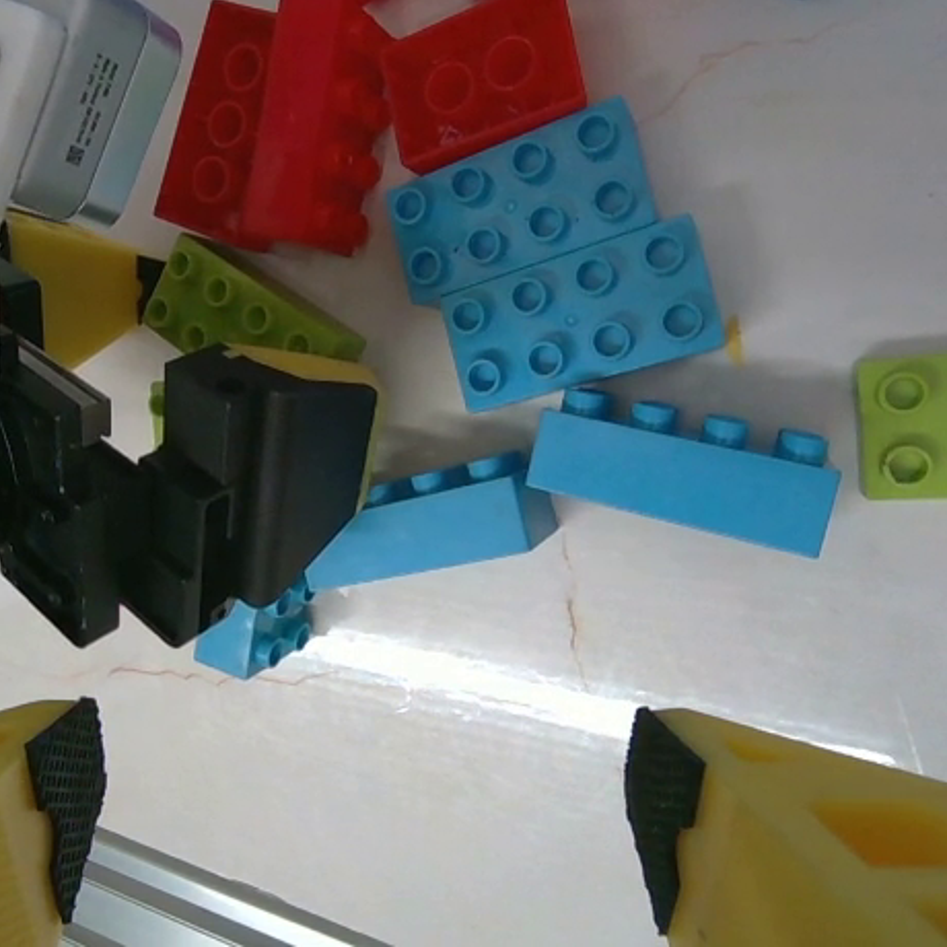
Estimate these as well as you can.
Operator: is the robot's gripper to the right of the long blue brick at pixel [567, 186]? (yes/no)
Robot: No
Operator: Which way must the shorter blue brick at pixel [703, 482] move to reach the small green brick at pixel [937, 412], left or right?
Robot: Right
Operator: Which vertical direction in the image takes the gripper away from the long blue brick at pixel [567, 186], down or up?
Robot: Down
Operator: Assuming the long blue brick at pixel [567, 186] stays put, should the shorter blue brick at pixel [703, 482] be carried down or up in the picture to reach it?
Robot: Up
Operator: With respect to the picture, does the long blue brick at pixel [567, 186] head down or up to reach the small green brick at pixel [937, 412]?
Robot: Down
